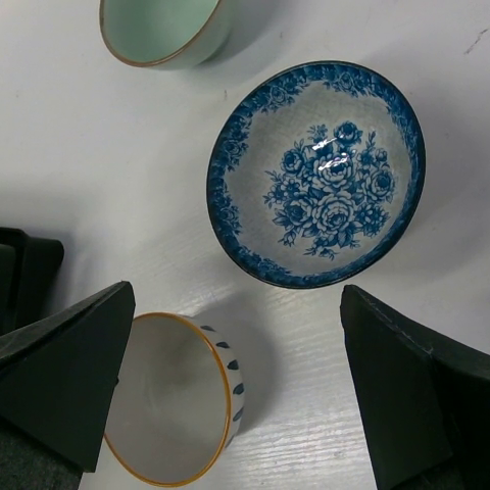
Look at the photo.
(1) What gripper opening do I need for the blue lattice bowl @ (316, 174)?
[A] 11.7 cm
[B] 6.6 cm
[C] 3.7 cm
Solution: A
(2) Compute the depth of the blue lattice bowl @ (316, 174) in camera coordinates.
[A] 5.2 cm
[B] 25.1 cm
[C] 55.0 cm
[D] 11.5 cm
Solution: B
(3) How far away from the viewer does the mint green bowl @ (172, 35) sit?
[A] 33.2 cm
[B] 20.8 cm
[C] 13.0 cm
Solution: A
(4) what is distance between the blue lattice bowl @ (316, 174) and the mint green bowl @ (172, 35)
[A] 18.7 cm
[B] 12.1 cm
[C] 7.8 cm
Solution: A
